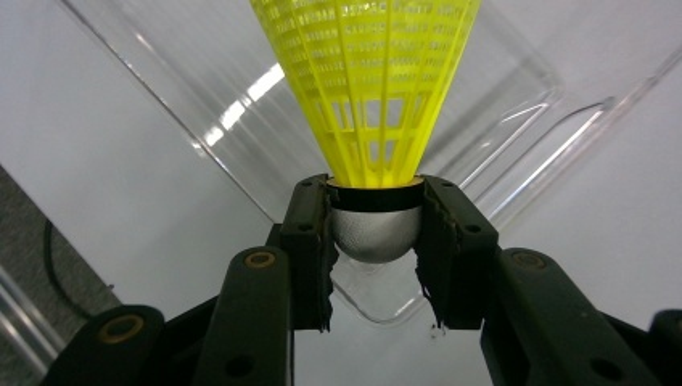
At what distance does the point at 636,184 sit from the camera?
0.19 m

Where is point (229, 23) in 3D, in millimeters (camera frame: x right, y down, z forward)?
(-61, -93, 190)

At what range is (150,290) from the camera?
19.0 cm

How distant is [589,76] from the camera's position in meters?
0.19

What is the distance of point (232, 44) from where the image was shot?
0.623 ft

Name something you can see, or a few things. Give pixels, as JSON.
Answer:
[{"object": "yellow shuttlecock", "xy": [370, 97]}]

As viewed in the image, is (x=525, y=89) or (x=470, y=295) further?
(x=525, y=89)

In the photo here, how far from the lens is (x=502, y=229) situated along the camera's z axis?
0.19 metres

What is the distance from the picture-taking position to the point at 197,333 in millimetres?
66

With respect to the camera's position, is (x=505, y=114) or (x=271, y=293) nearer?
(x=271, y=293)

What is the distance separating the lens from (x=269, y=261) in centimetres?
7.1

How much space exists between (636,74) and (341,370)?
0.23 metres

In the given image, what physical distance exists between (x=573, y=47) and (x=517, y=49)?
0.104 ft

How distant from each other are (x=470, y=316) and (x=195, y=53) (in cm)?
18.7

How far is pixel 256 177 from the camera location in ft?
0.62

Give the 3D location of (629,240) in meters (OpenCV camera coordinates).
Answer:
(0.161, 0.026, 0.193)

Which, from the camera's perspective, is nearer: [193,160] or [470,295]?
[470,295]

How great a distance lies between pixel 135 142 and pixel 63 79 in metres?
0.05
